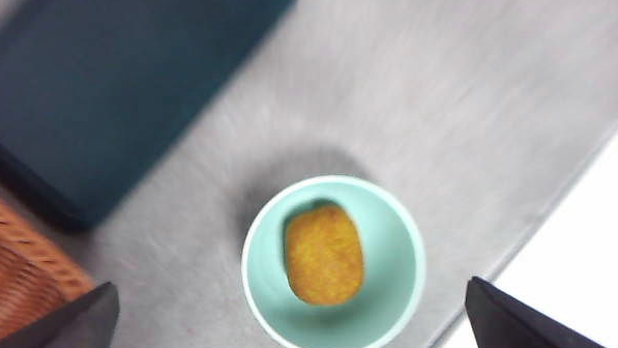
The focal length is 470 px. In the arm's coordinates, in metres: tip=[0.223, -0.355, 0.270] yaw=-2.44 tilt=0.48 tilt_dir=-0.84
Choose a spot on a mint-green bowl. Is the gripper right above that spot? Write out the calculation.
Mint-green bowl: at (345, 331)
Where the gripper would land: (303, 258)
Offset right in the image ≈ 0.029 m
Offset up in the image ≈ -0.052 m
Image right, in the arm's axes = (cos(yaw), sin(yaw)) = (cos(-2.44), sin(-2.44)) = (-0.764, -0.645)
Image up, in the arm's axes = (-sin(yaw), cos(yaw)) = (0.645, -0.764)
Move = offset right × image right + offset up × image up = 0.029 × (-0.764, -0.645) + (-0.052) × (0.645, -0.764) = (-0.056, 0.021) m
New position = tip + move = (0.223, -0.355) + (-0.056, 0.021) = (0.167, -0.334) m
Distance to move = √((-0.056)² + 0.021²) = 0.060 m
Lined up (within 0.02 m)? 0.060 ≥ 0.02, so no
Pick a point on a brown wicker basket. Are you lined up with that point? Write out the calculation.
Brown wicker basket: at (13, 278)
Where the gripper would land: (303, 258)
Offset right in the image ≈ -0.218 m
Offset up in the image ≈ -0.013 m
Image right, in the arm's axes = (cos(yaw), sin(yaw)) = (cos(-2.44), sin(-2.44)) = (-0.764, -0.645)
Image up, in the arm's axes = (-sin(yaw), cos(yaw)) = (0.645, -0.764)
Move = offset right × image right + offset up × image up = -0.218 × (-0.764, -0.645) + (-0.013) × (0.645, -0.764) = (0.158, 0.151) m
New position = tip + move = (0.223, -0.355) + (0.158, 0.151) = (0.381, -0.204) m
Distance to move = √(0.158² + 0.151²) = 0.219 m
Lined up (within 0.02 m)? 0.219 ≥ 0.02, so no
